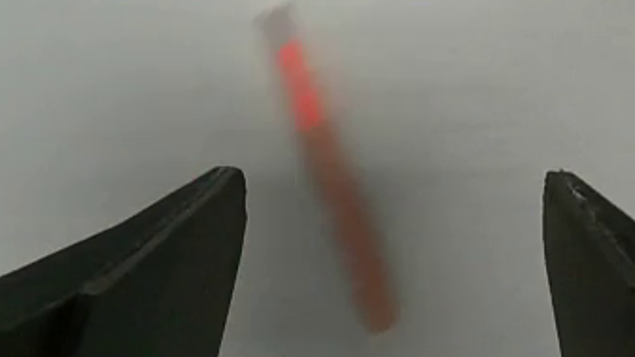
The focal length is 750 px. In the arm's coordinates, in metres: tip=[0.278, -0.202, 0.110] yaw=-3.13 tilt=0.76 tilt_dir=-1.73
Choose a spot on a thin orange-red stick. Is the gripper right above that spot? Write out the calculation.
Thin orange-red stick: pixel (327, 182)
Spot straight below the gripper: (354, 112)
Offset right in the picture ≈ -0.009 m
Offset up in the picture ≈ -0.023 m
Picture right, in the arm's axes = (cos(yaw), sin(yaw)) = (cos(-3.13), sin(-3.13)) = (-1.000, -0.012)
Picture up, in the arm's axes = (-sin(yaw), cos(yaw)) = (0.012, -1.000)
Move = offset right · picture right + offset up · picture up = -0.009 · (-1.000, -0.012) + (-0.023) · (0.012, -1.000) = (0.009, 0.023) m
Goal = tip + move = (0.278, -0.202) + (0.009, 0.023) = (0.287, -0.179) m
Length of the move = √(0.009² + 0.023²) = 0.025 m
Lined up (within 0.02 m)? 0.025 ≥ 0.02, so no
